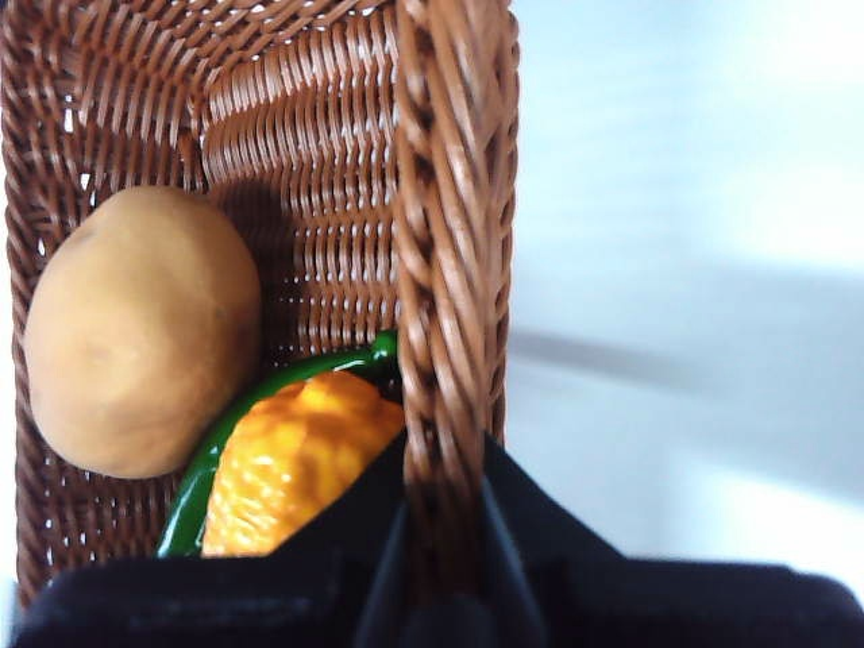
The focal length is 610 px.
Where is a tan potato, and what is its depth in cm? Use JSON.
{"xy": [142, 331], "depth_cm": 16.6}
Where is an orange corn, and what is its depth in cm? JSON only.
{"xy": [296, 466], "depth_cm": 13.8}
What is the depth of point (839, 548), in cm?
18.1
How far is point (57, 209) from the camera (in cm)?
21.4
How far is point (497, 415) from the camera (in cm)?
12.7
